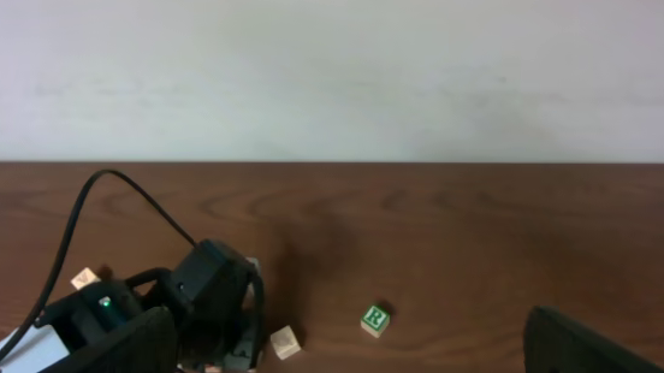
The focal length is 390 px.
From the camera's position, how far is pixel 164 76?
683mm

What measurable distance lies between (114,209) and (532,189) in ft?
2.49

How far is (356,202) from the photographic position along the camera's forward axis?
2.260 ft

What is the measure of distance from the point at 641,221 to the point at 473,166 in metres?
0.28

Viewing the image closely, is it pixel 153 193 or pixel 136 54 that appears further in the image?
pixel 153 193

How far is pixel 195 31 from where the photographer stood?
2.013 ft

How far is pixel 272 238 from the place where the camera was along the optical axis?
0.67 m

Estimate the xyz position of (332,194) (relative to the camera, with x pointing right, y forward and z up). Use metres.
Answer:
(0.002, 0.706, -0.014)

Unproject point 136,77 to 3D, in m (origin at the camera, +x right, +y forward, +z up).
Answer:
(-0.340, 0.690, 0.190)

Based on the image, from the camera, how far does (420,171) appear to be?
716 millimetres

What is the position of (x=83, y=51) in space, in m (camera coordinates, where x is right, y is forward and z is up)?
(-0.416, 0.665, 0.227)

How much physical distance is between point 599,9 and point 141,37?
674mm

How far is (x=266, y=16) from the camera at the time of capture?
581 millimetres

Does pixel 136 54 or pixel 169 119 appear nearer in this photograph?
pixel 136 54

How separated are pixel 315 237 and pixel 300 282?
82 mm

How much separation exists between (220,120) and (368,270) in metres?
0.39

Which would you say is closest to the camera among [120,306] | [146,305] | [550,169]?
[120,306]

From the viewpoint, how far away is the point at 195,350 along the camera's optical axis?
385mm

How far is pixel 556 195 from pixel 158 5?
0.71 m

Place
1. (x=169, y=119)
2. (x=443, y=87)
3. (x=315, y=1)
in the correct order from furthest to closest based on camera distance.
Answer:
(x=169, y=119)
(x=443, y=87)
(x=315, y=1)

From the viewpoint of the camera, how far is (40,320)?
29.6cm

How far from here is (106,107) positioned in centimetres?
75.2
